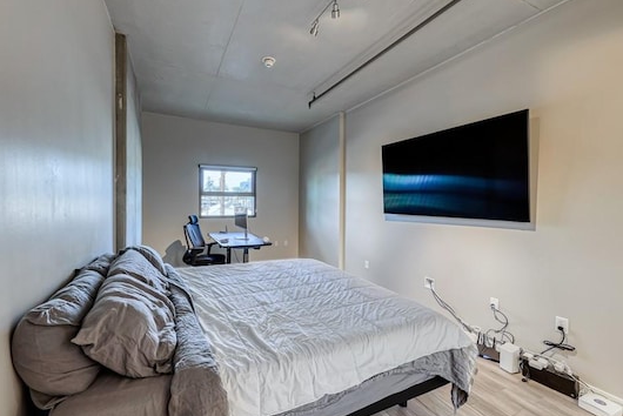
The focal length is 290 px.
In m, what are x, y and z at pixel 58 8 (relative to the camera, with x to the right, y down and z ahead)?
(-1.15, -0.90, 1.25)

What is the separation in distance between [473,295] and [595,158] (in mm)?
1469

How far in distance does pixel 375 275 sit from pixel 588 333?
2215mm

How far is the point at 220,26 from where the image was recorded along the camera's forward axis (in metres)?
2.39

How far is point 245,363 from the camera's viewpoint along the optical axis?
1.22 m

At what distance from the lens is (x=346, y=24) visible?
242 cm

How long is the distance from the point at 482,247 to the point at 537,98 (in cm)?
132

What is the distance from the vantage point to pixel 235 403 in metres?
1.13

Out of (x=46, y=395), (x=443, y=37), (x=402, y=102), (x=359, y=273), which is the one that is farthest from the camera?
(x=359, y=273)

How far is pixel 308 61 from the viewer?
3.04 m

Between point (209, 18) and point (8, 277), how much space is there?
226 centimetres

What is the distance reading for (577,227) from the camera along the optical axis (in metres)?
2.20

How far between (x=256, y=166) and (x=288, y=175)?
0.71 metres

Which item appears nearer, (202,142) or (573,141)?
(573,141)

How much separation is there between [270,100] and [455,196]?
279 cm

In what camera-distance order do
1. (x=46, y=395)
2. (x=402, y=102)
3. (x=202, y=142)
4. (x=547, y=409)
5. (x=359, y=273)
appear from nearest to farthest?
(x=46, y=395)
(x=547, y=409)
(x=402, y=102)
(x=359, y=273)
(x=202, y=142)

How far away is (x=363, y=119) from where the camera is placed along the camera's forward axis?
4265 millimetres

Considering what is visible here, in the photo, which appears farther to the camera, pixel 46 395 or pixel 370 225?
pixel 370 225

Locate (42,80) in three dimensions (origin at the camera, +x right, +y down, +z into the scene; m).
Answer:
(-1.07, -0.51, 1.09)

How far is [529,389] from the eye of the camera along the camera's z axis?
7.25 ft

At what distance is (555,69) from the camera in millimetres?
2314

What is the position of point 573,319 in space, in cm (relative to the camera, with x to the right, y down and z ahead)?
(190, 81, 222)

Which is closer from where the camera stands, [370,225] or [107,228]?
[107,228]
